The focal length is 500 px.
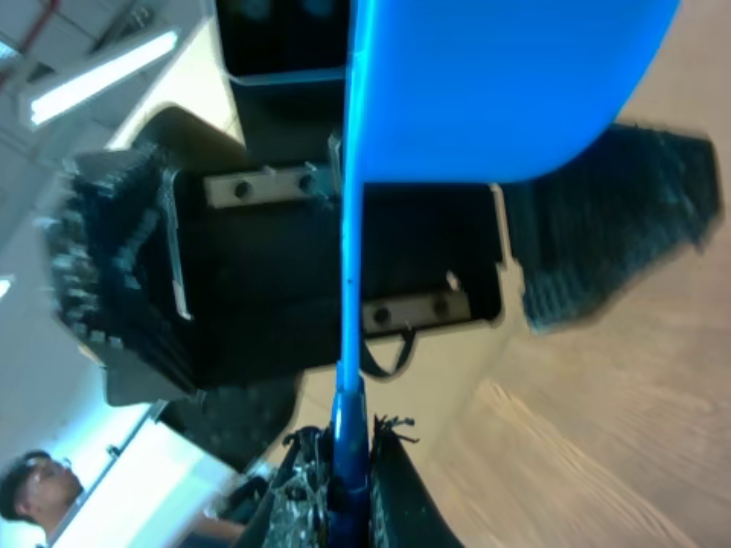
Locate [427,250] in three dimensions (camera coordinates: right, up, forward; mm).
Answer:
(21, 8, 165)

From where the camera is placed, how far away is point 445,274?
166 mm

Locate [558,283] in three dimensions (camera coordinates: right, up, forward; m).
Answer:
(0.049, -0.002, 0.125)

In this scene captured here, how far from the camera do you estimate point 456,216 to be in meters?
0.165

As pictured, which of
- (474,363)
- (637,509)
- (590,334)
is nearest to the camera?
(637,509)

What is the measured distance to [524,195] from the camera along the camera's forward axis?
131mm

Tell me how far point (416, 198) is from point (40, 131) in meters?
3.844

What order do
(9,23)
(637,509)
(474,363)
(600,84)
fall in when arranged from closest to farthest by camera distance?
(600,84), (637,509), (474,363), (9,23)

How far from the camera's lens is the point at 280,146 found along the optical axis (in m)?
0.168

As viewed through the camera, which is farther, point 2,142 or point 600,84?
point 2,142

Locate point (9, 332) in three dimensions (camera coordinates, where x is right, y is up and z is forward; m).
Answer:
(-2.575, -0.425, 3.533)

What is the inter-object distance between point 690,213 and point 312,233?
0.103 m

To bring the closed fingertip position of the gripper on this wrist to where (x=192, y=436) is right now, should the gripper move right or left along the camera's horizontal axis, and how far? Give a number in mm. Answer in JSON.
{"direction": "left", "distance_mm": 84}

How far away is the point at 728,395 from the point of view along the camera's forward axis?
19.33 inches

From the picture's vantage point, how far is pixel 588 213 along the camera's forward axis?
4.22 inches

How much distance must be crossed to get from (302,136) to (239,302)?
0.061m

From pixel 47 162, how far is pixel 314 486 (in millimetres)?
3929

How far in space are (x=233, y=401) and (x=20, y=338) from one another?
4.132 metres

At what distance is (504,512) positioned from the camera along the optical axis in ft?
2.223

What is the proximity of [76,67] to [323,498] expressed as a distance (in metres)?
3.501

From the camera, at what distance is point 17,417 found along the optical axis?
3.520m

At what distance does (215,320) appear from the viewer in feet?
0.478

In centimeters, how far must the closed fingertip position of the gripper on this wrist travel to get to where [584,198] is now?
7.2

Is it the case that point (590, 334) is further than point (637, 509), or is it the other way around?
point (590, 334)

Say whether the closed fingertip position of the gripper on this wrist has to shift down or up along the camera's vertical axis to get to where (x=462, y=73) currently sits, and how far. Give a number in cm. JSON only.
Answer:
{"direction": "up", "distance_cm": 6.2}

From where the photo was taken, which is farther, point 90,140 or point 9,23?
point 90,140

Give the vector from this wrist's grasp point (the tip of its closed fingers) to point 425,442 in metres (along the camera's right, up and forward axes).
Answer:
(0.121, -0.303, 0.897)
